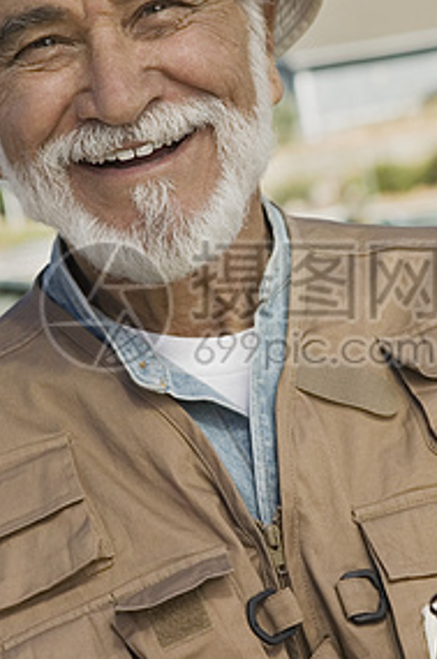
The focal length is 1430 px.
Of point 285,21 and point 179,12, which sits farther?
point 285,21

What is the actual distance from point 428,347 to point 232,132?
38 centimetres

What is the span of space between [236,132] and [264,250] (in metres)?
0.20

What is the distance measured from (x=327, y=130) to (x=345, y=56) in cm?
174

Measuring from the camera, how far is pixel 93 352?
190 cm

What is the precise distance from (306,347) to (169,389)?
0.63 ft

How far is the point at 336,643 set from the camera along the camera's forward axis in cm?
175

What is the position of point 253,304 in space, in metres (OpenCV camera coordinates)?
(0.05, -0.04, 1.97)

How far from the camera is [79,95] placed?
1801mm

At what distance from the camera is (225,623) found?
169 centimetres

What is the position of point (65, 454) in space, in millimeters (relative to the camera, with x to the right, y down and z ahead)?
(-194, 158, 1817)

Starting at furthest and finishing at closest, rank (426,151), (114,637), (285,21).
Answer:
(426,151)
(285,21)
(114,637)

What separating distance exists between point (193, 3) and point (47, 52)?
20 cm

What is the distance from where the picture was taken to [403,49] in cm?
3154

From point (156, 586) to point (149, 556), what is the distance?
48mm

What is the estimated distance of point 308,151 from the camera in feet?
89.4

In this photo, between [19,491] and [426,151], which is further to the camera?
[426,151]

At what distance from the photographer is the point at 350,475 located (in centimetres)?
179

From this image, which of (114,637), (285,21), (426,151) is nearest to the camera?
(114,637)

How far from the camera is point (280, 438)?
1.78 meters

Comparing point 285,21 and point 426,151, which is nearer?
point 285,21

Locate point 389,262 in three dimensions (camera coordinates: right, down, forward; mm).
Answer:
(240, -94, 1997)

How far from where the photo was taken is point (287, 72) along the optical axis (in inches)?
1206
